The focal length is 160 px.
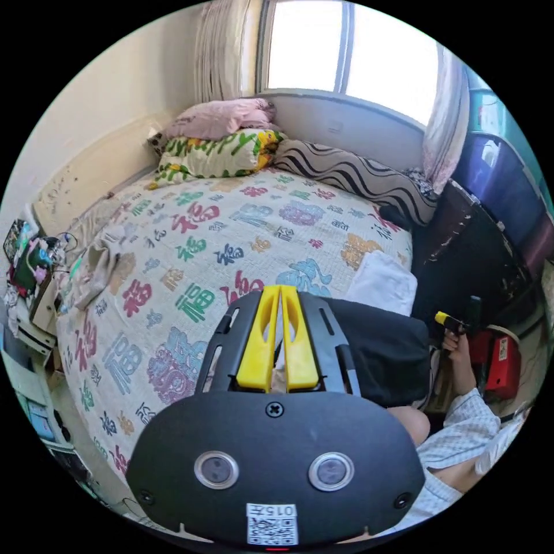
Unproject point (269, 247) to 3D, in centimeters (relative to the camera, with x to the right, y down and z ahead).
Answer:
(-4.1, -12.1, 58.0)

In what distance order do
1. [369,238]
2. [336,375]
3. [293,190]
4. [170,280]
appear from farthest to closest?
[293,190], [369,238], [170,280], [336,375]

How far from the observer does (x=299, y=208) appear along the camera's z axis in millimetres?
741

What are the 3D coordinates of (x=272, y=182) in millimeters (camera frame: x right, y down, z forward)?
(-48, -617, 899)

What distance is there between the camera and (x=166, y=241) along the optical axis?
585mm

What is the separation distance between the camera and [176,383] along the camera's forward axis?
0.323 m

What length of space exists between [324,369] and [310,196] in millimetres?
923

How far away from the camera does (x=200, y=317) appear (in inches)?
16.77

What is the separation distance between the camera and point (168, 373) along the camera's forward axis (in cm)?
33.3

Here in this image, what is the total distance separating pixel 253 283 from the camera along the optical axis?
0.499 metres

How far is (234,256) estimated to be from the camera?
0.547 meters

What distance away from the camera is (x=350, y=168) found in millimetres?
811

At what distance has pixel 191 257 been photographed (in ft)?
1.760

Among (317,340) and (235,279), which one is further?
(235,279)

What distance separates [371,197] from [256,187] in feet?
2.351

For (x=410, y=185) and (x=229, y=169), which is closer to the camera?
(x=410, y=185)

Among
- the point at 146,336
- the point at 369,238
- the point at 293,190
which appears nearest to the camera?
the point at 146,336

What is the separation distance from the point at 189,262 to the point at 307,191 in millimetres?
741

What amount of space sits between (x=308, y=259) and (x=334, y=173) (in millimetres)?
739

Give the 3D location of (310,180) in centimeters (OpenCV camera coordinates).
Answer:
(20.5, -67.3, 95.4)

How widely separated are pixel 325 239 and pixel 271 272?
0.269 m

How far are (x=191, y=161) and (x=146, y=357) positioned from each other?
1.294 meters
